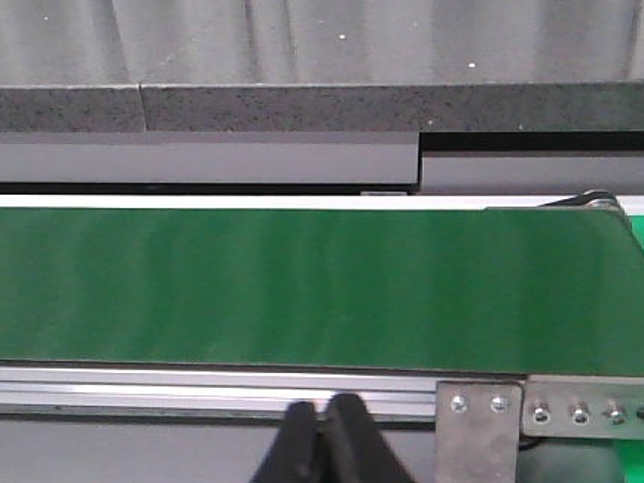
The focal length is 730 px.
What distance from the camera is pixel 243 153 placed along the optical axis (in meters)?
0.61

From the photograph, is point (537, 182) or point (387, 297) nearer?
point (387, 297)

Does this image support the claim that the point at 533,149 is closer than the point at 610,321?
No

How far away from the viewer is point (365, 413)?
10.4 centimetres

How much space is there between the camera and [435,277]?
1.180 feet

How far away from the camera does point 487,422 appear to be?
0.971 ft

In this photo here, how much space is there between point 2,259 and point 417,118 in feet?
1.03

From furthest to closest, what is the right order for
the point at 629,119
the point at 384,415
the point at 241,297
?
the point at 629,119 > the point at 241,297 > the point at 384,415

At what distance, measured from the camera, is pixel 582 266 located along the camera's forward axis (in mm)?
362

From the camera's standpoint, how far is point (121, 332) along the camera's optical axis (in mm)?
332

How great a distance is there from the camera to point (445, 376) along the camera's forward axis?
0.29 meters

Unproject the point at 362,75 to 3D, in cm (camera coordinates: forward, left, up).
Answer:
(57.9, -3.2, 13.2)

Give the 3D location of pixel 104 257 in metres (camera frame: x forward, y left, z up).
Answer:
(0.394, 0.117, -0.009)

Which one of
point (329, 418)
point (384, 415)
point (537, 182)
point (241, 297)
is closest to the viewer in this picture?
point (329, 418)

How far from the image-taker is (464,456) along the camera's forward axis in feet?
1.00

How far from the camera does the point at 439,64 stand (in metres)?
0.60

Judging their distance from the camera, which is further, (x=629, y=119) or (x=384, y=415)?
(x=629, y=119)

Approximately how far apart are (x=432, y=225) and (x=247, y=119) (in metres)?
0.23

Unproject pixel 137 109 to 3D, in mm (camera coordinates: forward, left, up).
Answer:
(584, 147, 105)

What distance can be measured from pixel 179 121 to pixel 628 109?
0.34 m

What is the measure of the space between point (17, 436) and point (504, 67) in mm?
435

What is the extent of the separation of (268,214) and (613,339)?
20.4 cm

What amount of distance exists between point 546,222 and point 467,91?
0.581 ft
